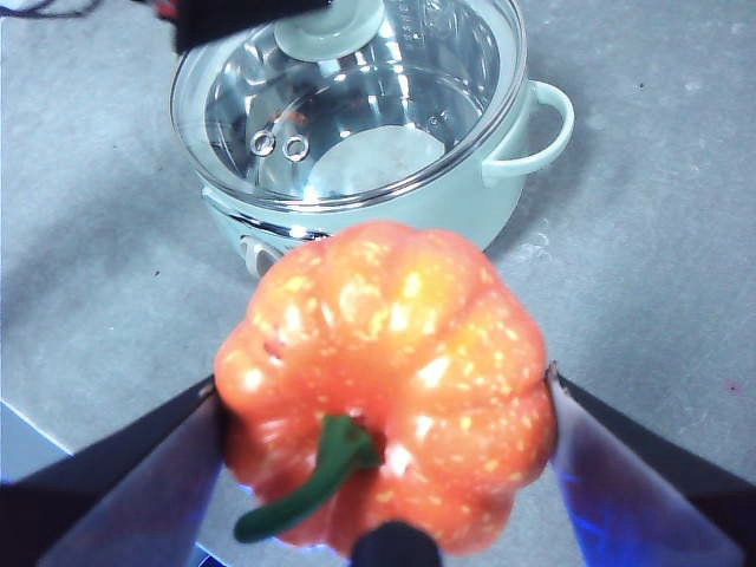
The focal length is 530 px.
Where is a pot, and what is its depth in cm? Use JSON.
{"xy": [391, 202], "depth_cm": 30.6}
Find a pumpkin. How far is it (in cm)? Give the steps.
Location: (391, 366)
Edges: (217, 387), (546, 387)
Apparent span = 546 − 217 = 329 px
True span ≈ 6.5 cm
Distance from the camera = focal length × true span / apparent span = 530 × 6.5 / 329 = 10.5 cm
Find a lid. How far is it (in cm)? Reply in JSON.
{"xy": [354, 106], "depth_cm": 48.9}
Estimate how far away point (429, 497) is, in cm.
9.7
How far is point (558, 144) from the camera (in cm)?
31.6
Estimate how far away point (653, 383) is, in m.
0.361
